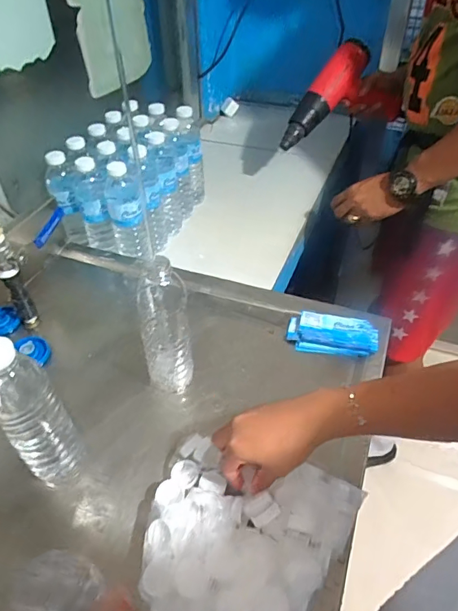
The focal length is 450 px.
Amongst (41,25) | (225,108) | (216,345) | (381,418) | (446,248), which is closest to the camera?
(381,418)

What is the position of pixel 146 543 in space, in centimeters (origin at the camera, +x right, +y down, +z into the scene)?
(-8.4, 24.4, 46.0)

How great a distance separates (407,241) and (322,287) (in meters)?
0.654

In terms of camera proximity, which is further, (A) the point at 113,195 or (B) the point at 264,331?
(A) the point at 113,195

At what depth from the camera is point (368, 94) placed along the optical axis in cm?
94.8

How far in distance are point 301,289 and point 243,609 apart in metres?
1.334

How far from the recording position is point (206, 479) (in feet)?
1.671

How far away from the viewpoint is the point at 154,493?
1.626 ft

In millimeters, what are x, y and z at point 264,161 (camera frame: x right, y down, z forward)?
(95, -383, 1191)

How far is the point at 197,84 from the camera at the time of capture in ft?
4.263

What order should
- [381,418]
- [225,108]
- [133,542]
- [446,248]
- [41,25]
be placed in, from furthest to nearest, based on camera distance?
1. [225,108]
2. [446,248]
3. [41,25]
4. [133,542]
5. [381,418]

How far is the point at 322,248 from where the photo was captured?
148.4 cm

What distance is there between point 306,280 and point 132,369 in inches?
42.50

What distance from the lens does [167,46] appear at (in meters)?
1.194

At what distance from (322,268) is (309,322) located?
920 mm

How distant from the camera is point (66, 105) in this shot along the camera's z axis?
90.0 centimetres

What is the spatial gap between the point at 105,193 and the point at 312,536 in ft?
2.023

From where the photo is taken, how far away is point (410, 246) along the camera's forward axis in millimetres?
979

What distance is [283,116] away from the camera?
1.267 meters

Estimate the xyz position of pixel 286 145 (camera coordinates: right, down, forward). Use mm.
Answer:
(122, -339, 954)

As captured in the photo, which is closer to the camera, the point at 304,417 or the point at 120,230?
the point at 304,417

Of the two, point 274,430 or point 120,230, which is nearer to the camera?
point 274,430

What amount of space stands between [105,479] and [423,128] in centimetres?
82.1
